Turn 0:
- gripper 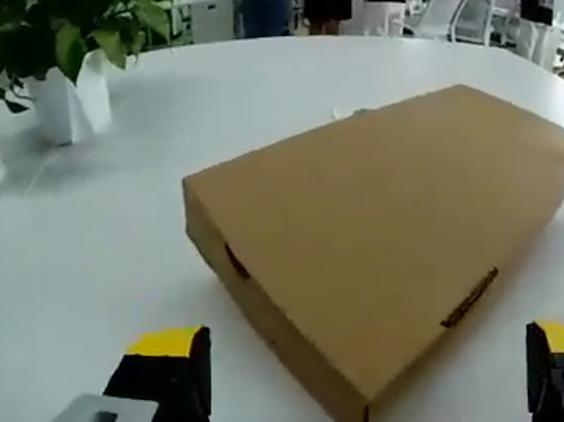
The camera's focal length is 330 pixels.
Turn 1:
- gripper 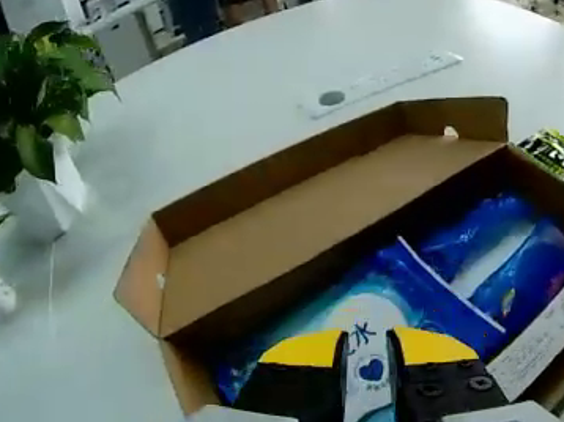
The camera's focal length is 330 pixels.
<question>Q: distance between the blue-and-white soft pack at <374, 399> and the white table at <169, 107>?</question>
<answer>597 millimetres</answer>
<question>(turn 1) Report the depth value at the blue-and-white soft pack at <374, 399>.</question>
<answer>176 millimetres</answer>
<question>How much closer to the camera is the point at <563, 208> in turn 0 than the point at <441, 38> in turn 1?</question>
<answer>279 millimetres</answer>
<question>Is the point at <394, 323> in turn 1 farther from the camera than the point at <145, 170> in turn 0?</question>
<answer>No</answer>
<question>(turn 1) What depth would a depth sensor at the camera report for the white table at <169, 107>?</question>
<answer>606 millimetres</answer>
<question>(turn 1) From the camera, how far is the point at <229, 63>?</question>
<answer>675 millimetres</answer>
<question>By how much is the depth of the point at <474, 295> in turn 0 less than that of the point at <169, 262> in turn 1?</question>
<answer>184 millimetres</answer>
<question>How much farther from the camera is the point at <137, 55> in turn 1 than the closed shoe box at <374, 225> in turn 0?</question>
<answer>2446 millimetres</answer>
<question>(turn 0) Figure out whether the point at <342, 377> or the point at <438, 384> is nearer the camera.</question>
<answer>The point at <342, 377></answer>
